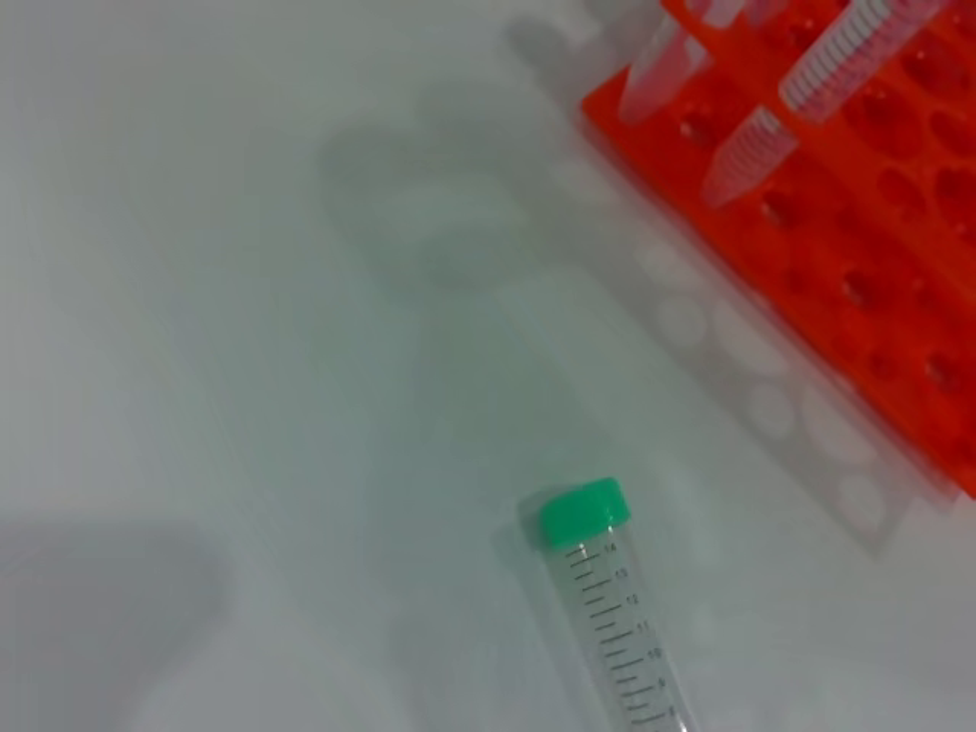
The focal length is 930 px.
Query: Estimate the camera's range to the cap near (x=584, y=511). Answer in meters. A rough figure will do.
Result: 0.22 meters, roughly.
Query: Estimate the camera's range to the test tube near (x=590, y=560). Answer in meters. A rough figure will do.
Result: 0.23 meters, roughly.
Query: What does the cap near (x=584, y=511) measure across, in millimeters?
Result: My estimate is 12 millimeters.
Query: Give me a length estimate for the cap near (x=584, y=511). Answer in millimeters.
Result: Somewhere around 22 millimeters.
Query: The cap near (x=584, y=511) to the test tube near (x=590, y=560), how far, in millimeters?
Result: Approximately 12 millimeters.
